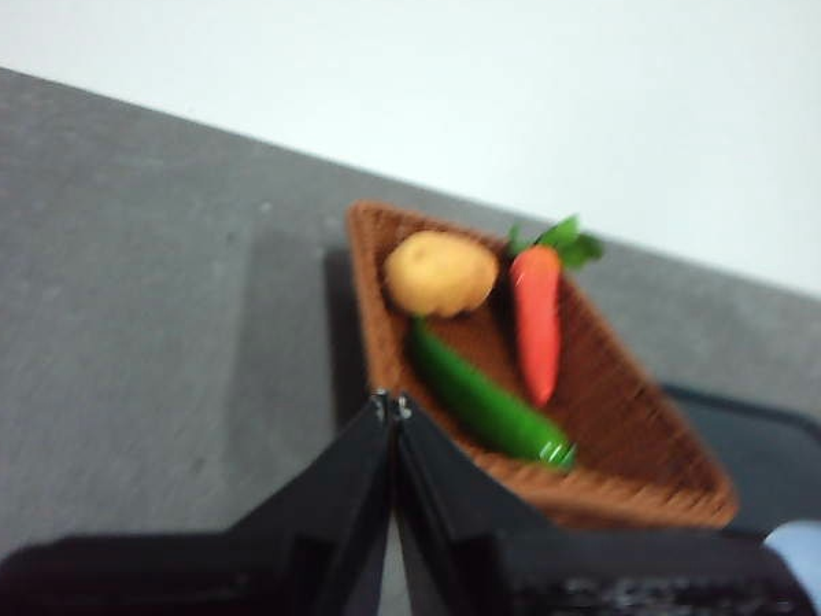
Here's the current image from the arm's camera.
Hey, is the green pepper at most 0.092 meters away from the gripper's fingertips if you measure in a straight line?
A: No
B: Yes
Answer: A
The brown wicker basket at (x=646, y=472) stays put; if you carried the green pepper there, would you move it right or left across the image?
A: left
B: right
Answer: B
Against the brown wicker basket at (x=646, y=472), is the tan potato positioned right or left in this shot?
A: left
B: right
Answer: A
